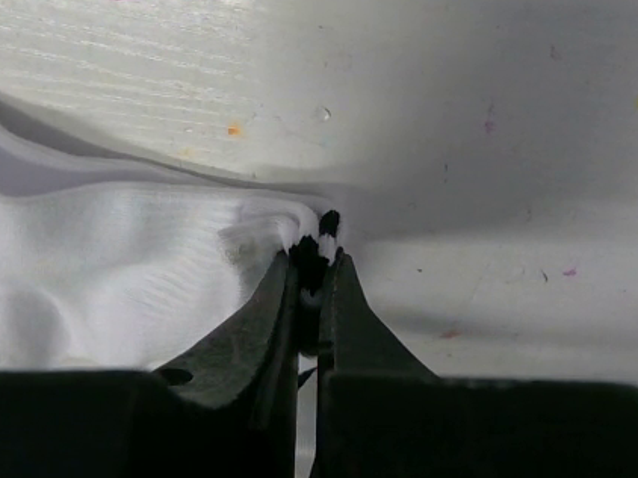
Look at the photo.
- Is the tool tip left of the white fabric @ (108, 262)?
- no
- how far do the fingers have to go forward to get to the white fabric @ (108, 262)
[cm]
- 0.6 cm forward.
